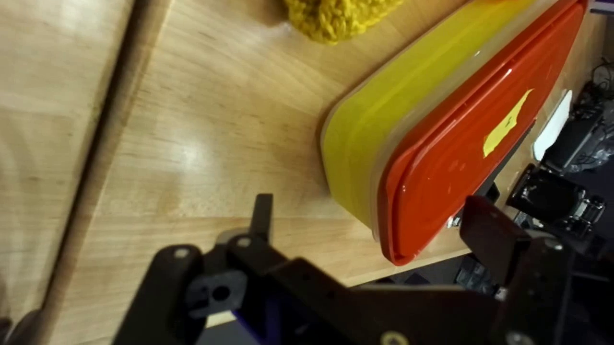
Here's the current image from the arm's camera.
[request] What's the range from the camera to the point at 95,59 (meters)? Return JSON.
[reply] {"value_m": 0.136}
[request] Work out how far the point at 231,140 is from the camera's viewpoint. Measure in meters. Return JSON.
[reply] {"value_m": 0.200}
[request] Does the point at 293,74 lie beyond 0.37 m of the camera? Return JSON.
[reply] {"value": false}
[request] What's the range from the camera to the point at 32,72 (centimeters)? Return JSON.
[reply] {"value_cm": 12.5}
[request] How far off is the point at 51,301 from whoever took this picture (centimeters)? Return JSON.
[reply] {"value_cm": 16.8}
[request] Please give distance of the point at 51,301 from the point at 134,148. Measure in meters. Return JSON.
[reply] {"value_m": 0.085}
